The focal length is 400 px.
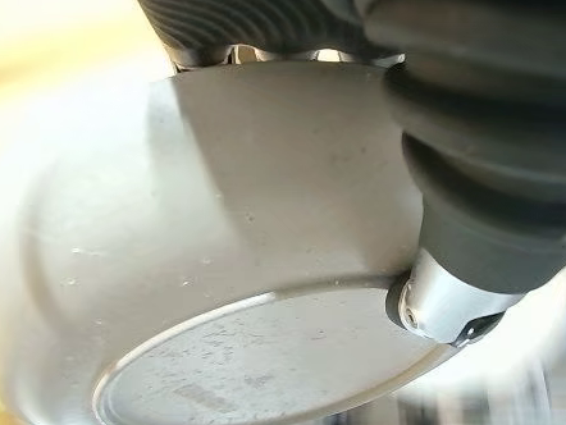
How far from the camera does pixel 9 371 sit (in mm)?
111

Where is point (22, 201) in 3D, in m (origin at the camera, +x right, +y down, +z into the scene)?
(-0.056, -0.002, 0.092)

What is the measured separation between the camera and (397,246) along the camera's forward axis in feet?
0.314

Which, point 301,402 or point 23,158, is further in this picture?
point 301,402

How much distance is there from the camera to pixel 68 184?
91mm

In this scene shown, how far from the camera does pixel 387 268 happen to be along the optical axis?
9.8 centimetres

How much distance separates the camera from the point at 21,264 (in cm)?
9.6

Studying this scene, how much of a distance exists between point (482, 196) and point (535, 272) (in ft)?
0.083

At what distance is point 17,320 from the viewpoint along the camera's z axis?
102mm

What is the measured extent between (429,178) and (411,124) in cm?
1.2

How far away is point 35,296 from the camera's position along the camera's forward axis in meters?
0.099

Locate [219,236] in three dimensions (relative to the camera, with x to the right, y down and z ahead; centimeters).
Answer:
(-1.4, 0.5, 9.1)

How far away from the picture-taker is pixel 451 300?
0.090 meters

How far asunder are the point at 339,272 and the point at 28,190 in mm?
71

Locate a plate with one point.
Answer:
[191,304]

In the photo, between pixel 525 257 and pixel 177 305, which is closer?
pixel 525 257

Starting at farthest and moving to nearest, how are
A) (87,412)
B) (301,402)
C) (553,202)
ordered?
(301,402) → (87,412) → (553,202)

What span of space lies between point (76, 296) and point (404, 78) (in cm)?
8.6
